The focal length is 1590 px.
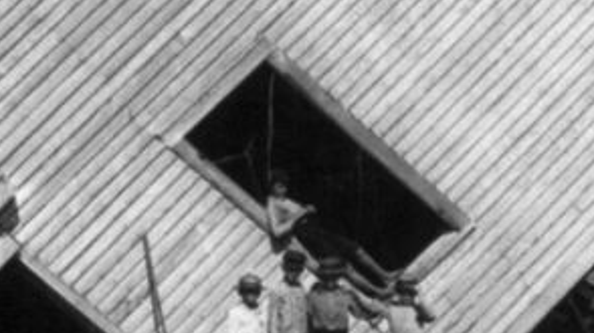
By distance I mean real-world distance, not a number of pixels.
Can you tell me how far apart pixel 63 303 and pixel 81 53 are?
2.55 meters

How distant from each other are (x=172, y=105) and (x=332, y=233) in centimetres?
226

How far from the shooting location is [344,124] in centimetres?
1699

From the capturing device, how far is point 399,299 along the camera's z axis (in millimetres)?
16499

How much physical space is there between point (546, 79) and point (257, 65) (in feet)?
10.7

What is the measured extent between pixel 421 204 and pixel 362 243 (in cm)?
166

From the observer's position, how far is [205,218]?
54.5 feet

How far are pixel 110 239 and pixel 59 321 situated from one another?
2311mm

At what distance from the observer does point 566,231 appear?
17.5 meters

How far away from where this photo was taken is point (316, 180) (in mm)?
18531

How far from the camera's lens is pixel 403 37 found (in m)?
17.3

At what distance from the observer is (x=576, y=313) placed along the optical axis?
86.0 ft

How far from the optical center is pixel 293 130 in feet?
59.4

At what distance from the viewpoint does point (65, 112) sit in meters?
16.3

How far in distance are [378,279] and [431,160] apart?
1.41 metres

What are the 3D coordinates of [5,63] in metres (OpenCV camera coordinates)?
(-2.95, -1.04, 16.19)

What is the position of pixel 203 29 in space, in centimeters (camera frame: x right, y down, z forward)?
(-99, -145, 1677)

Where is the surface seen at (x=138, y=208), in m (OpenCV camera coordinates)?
(-1.62, 0.43, 16.40)
